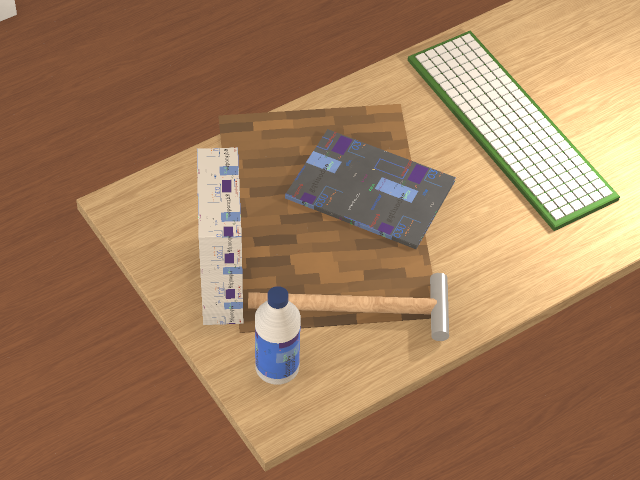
the box at pixel (x=220, y=235) or the keyboard at pixel (x=513, y=130) farther away ... the keyboard
direct distance the keyboard at pixel (x=513, y=130)–the box at pixel (x=220, y=235) ... 0.6 m
the bottle at pixel (x=277, y=338) vs the spot at pixel (x=471, y=81) closest ... the bottle at pixel (x=277, y=338)
the hammer at pixel (x=378, y=304) observed depth ... 2.6 m
